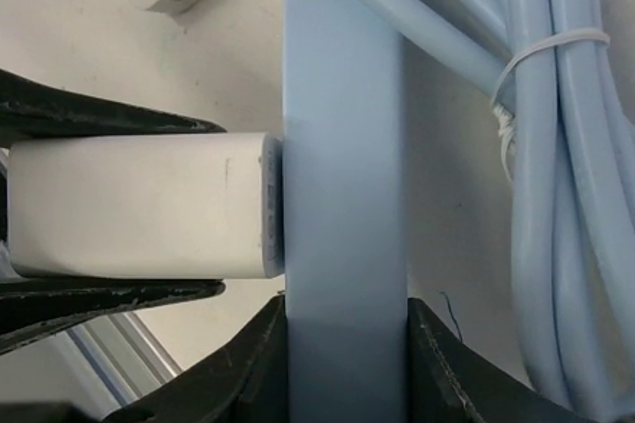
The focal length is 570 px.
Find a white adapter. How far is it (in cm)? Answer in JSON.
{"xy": [144, 205], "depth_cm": 11.5}
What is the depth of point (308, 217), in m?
0.117
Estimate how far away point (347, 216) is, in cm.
11.6
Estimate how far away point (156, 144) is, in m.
0.115
